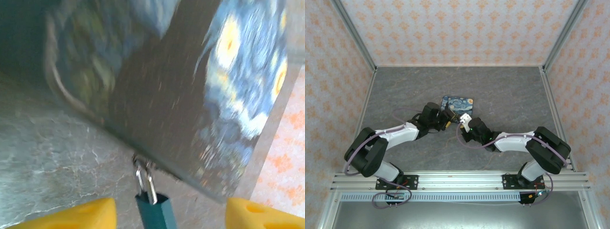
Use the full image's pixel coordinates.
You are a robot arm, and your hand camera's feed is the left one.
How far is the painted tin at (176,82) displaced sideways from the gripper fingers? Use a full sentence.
Laterally, the painted tin at (176,82) lies away from the gripper tips by 0.2 centimeters to the right.
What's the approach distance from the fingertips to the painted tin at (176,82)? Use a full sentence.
The approach depth from the fingertips to the painted tin at (176,82) is about 2.2 centimeters.
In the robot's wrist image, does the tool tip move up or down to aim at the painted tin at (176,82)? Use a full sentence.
Seen from the hand camera, aiming at the painted tin at (176,82) calls for a shift up.
